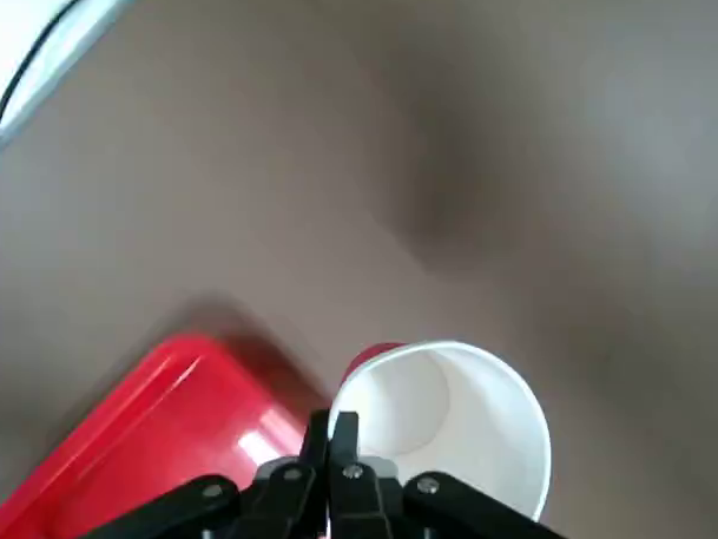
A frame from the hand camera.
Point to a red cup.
(448, 420)
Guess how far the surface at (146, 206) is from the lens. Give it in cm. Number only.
33.1
